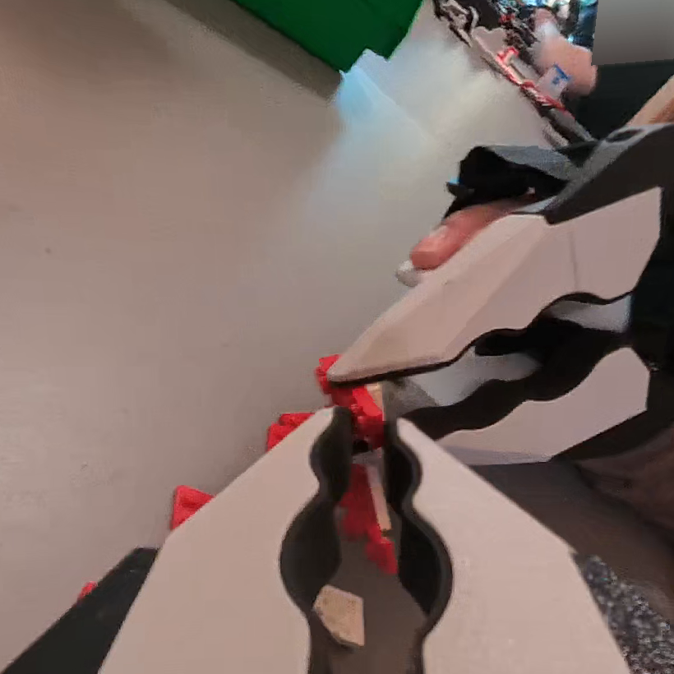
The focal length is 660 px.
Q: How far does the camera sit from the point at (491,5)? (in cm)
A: about 168.2 cm
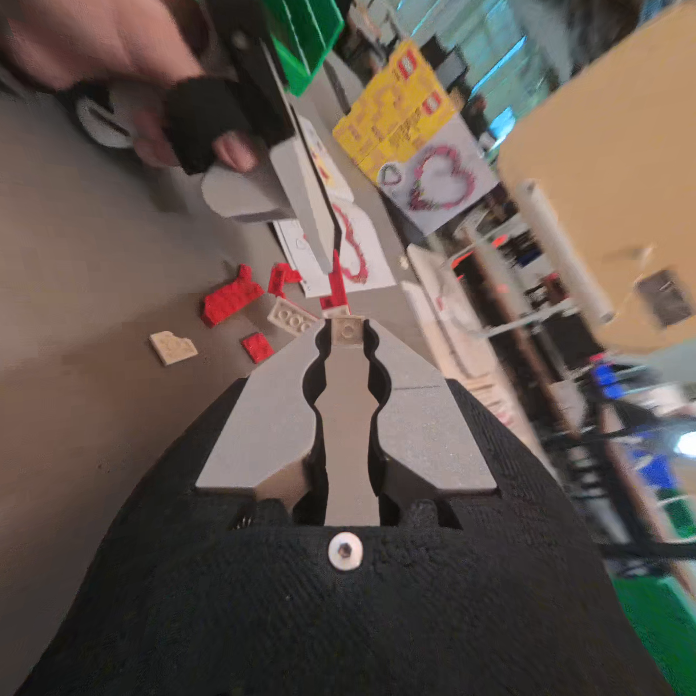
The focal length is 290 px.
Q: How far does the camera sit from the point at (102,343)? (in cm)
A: about 13.0 cm
